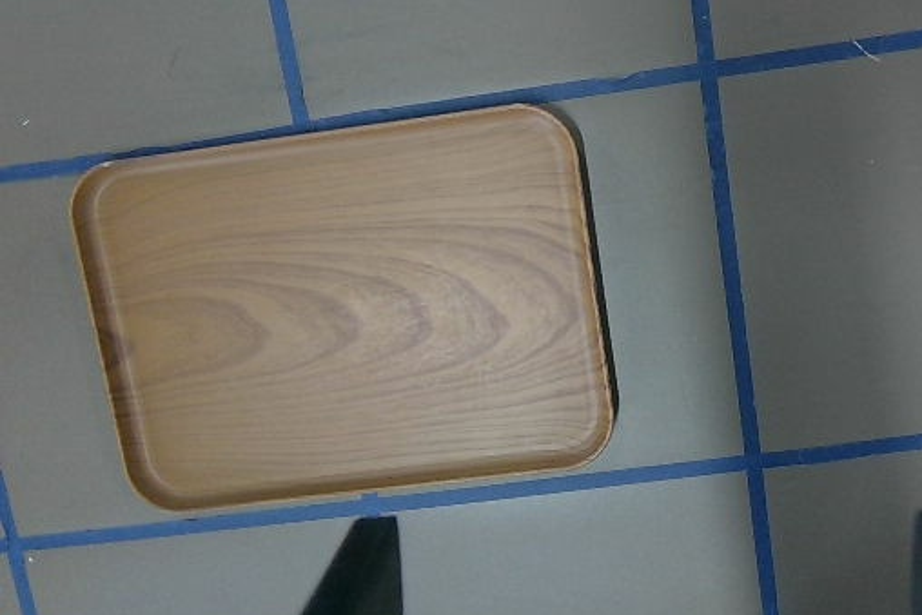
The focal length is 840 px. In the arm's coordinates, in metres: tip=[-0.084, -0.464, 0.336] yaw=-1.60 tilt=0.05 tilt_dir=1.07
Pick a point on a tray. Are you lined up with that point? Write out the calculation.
Tray: at (356, 307)
Where the gripper would land: (634, 274)
Gap right in the image ≈ -0.171 m
Gap up in the image ≈ -0.017 m
Image right, in the arm's axes = (cos(yaw), sin(yaw)) = (cos(-1.60), sin(-1.60)) = (-0.029, -1.000)
Image up, in the arm's axes = (-sin(yaw), cos(yaw)) = (1.000, -0.029)
Move = gap right × image right + gap up × image up = -0.171 × (-0.029, -1.000) + (-0.017) × (1.000, -0.029) = (-0.012, 0.171) m
Goal = tip + move = (-0.084, -0.464) + (-0.012, 0.171) = (-0.096, -0.293) m
Distance to move = √((-0.012)² + 0.171²) = 0.171 m
Lined up (within 0.02 m)? 0.171 ≥ 0.02, so no
